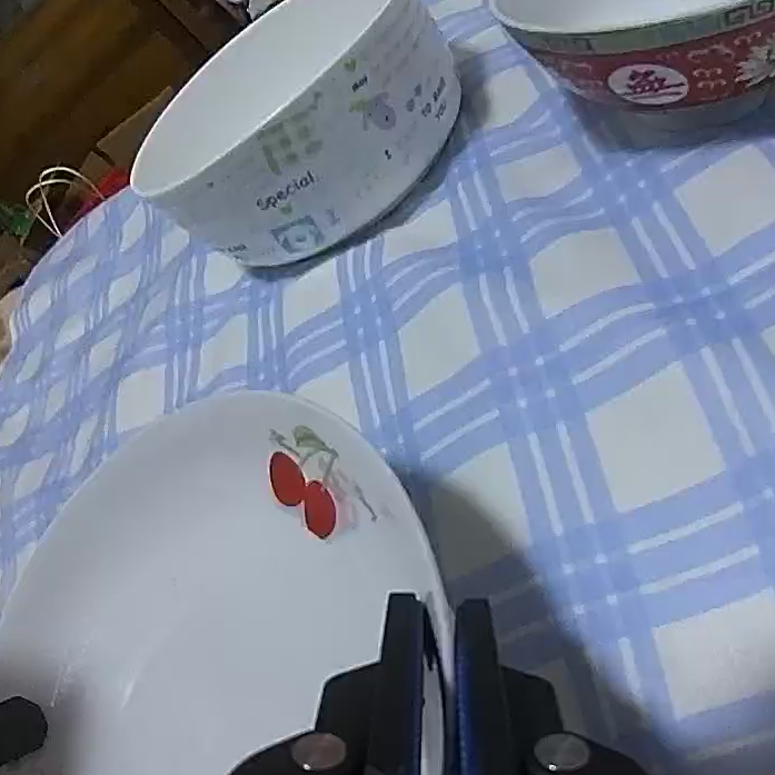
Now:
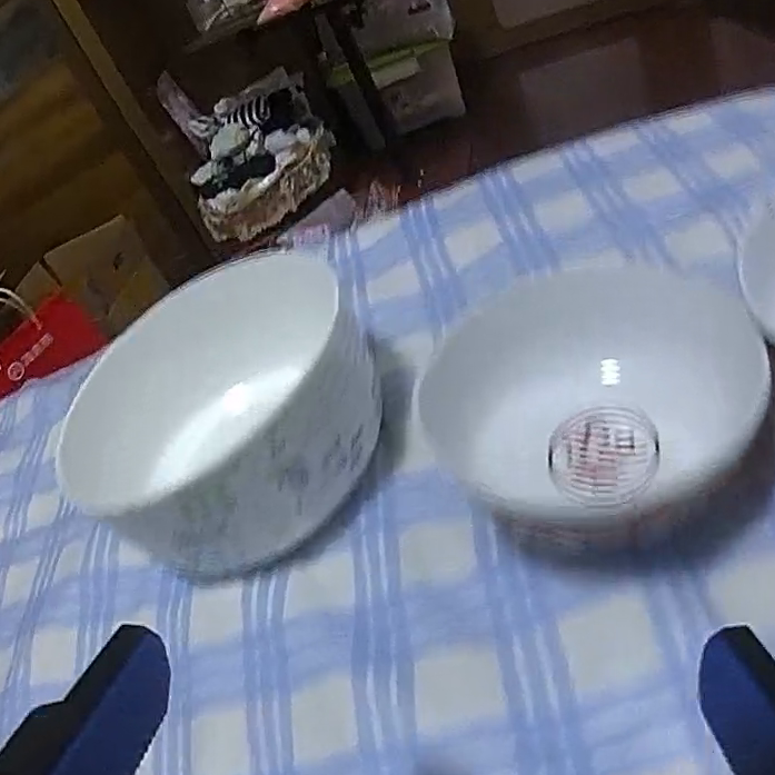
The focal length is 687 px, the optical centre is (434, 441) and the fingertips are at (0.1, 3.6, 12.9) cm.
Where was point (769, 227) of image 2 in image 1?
out of view
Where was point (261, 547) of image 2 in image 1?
[352, 209]
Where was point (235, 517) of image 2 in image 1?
[321, 161]
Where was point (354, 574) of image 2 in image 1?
[452, 212]
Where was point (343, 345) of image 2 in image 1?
[413, 1]
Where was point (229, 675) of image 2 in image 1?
[329, 341]
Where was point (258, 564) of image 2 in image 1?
[350, 236]
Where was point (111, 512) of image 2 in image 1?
[190, 192]
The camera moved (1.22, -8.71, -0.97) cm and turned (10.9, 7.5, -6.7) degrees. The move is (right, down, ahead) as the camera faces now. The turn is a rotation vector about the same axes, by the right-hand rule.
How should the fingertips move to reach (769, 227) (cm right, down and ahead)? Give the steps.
Match in image 1: out of view, so can't triangulate
Estimated depth ≈ 22.3 cm
Right of the camera ≈ 12.4 cm
Down from the camera ≈ -7.9 cm
From the fingertips = (right, down, depth) - fingertips = (12.4, -7.9, 22.3) - (0.1, 3.6, 12.9) = (12.3, -11.5, 9.4) cm
Would closing now pinch that exact spot? no
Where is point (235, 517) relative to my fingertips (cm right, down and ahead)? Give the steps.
Match in image 1: (321, 161)
Lens distortion: too large to triangulate
Estimated depth ≈ 24.2 cm
Right of the camera ≈ -7.3 cm
Down from the camera ≈ 2.8 cm
From the fingertips = (right, down, depth) - fingertips = (-7.3, 2.8, 24.2) - (0.1, 3.6, 12.9) = (-7.4, -0.8, 11.3) cm
Would closing now pinch that exact spot? no
